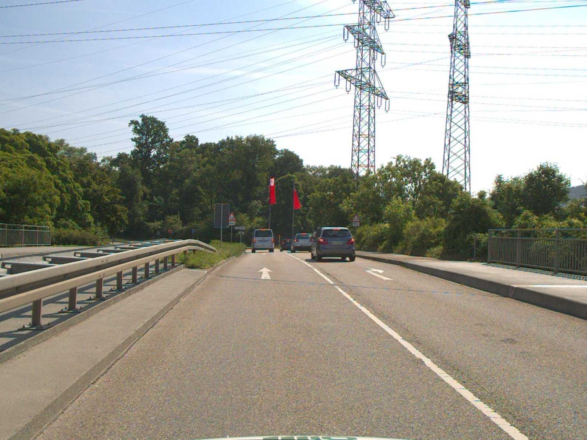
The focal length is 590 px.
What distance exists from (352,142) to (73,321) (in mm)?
68591

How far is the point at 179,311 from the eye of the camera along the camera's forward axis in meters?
10.3

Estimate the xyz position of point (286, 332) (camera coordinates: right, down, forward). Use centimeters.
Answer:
(-10, 153, 846)

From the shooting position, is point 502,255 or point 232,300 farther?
point 502,255

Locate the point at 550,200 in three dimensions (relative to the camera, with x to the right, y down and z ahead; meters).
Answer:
(10.26, -0.74, 23.90)

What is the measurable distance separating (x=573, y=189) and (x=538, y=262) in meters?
7.27

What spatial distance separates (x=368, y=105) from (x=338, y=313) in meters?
65.7

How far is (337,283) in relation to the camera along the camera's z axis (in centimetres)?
1585

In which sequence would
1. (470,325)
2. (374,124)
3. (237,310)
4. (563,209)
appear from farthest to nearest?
(374,124)
(563,209)
(237,310)
(470,325)

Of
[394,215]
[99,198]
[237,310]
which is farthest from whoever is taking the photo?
[99,198]

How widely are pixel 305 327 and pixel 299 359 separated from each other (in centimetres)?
205

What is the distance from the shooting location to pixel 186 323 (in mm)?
9077

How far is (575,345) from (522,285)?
5.47m

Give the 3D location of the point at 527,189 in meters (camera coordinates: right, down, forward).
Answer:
(9.67, -1.19, 24.77)

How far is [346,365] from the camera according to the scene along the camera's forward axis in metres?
6.55

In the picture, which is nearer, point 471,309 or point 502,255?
point 471,309

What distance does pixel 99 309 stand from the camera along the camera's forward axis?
874 cm

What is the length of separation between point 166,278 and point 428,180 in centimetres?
4544

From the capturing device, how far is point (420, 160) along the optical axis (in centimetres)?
5912

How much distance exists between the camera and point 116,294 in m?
10.2

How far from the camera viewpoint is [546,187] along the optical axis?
2420 centimetres

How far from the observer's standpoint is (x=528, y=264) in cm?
1900

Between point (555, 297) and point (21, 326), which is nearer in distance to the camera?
point (21, 326)
